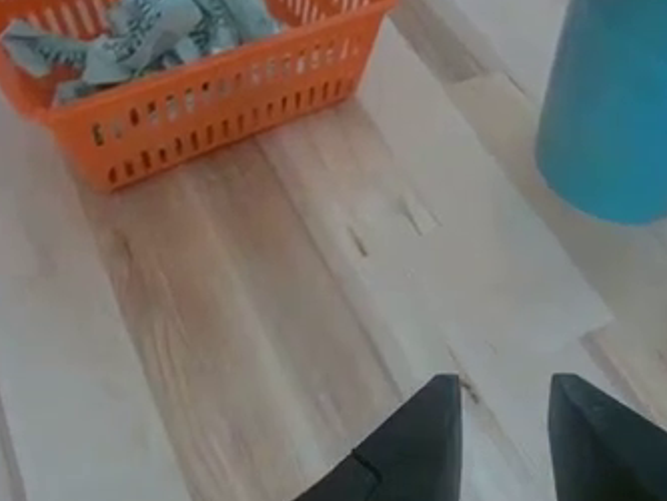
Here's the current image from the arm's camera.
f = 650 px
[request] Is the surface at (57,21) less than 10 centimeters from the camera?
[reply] No.
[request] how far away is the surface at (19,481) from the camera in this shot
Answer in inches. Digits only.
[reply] 8.6
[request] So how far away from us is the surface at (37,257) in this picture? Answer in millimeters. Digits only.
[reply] 267
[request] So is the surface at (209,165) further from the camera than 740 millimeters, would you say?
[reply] No.
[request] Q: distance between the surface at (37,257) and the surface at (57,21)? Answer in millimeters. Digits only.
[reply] 118
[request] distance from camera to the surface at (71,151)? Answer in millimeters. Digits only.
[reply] 256
